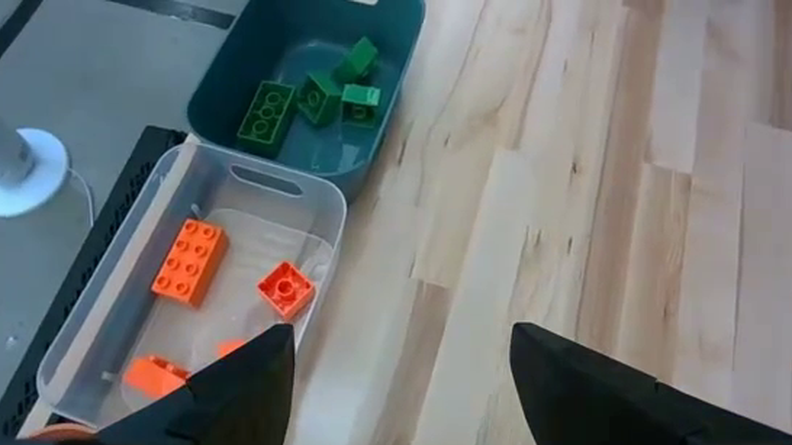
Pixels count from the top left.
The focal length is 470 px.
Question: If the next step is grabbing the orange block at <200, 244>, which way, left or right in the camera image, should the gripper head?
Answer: left

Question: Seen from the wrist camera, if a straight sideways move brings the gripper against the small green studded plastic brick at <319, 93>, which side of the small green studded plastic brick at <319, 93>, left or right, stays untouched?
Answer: left

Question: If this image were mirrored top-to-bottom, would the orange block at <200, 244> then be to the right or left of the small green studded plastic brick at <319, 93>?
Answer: left

